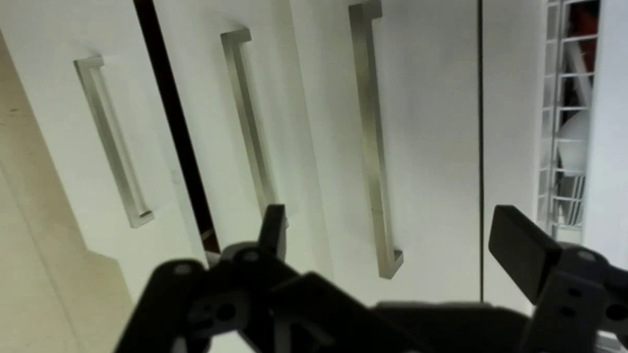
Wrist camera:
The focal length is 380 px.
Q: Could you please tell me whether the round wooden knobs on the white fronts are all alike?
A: The white fronts actually have straight metal bar handles, not round wooden knobs.
Q: Do you think the lowest drawer at pixel x=47, y=77 or the steel bar handle at pixel x=372, y=139 is closer to the camera? Answer in JSON.
A: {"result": "steel bar handle"}
Q: Tell me the distance between the camera and the spot at x=272, y=314. Use centimeters. Answer in JSON.
A: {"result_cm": 9.7}
Q: what is distance of the spot at x=494, y=68 to the camera
Use centimeters. Answer in JSON.
A: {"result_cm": 26.9}
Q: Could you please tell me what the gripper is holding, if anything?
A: The gripper does not appear to be holding anything.
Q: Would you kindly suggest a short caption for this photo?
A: Open gripper facing white kitchen-style drawers
Q: camera to the spot at x=474, y=291 longer than camera to the spot at x=42, y=100? Answer in JSON.
A: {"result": false}
